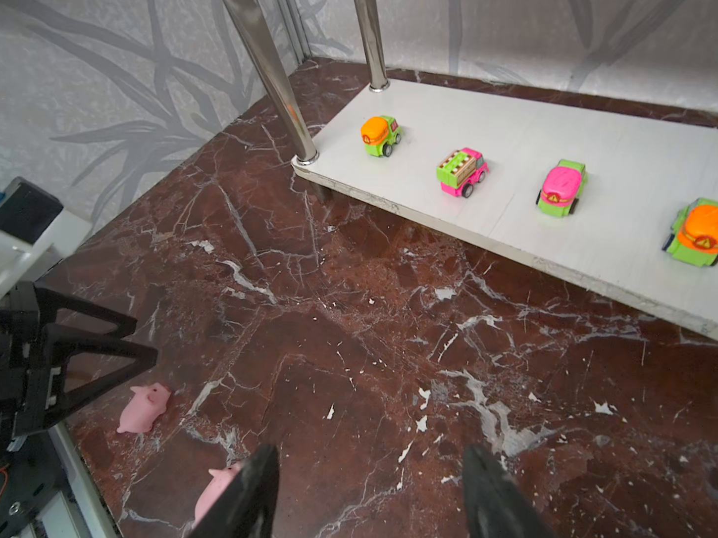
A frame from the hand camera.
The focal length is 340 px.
<question>how much to move the arm left or right and up or down so it lines up with the chrome post located at (264,45)
Answer in a sentence.</question>
<answer>The in-plane displacement between the gripper axis and the chrome post located at (264,45) amounts to 9.5 cm to the left and 12.2 cm up.</answer>
<question>In order to align with the pink pig located at (148,404), should the arm translate left or right? Answer in a sentence.</question>
<answer>The side of the gripper that the pink pig located at (148,404) is on is the left.</answer>
<question>Forward gap along the tool axis between gripper tips and the pink pig located at (148,404)? Answer in a sentence.</question>
<answer>The pink pig located at (148,404) lies ahead of the gripper tips, along the gripper axis, by 17.7 cm.</answer>
<question>How far does the hand have to reach forward to get level with the chrome post located at (264,45)? Answer in a sentence.</question>
<answer>Only counting the approach direction, the chrome post located at (264,45) is forward of the fingertip plane by 32.4 cm.</answer>
